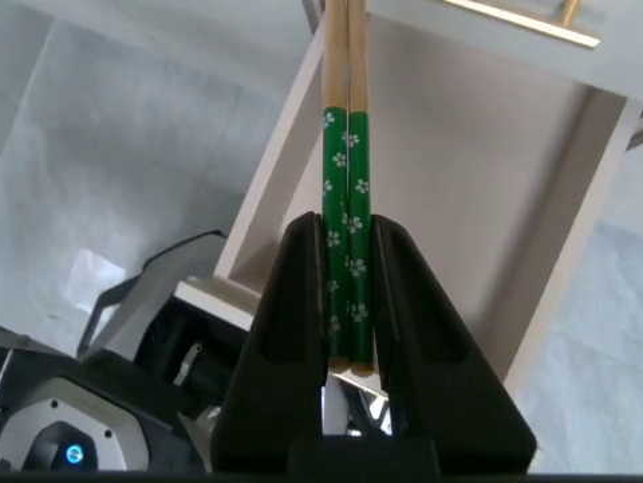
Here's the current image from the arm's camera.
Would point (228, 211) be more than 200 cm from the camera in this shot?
no

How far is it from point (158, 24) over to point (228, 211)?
approximately 41.7 cm

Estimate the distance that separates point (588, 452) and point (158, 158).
approximately 115.3 cm

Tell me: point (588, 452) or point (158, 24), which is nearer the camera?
point (158, 24)

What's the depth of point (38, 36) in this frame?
approximately 105.3 cm

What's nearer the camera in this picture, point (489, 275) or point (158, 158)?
point (489, 275)

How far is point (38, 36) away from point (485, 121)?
approximately 108.2 cm

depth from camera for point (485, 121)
approximately 59.5 cm

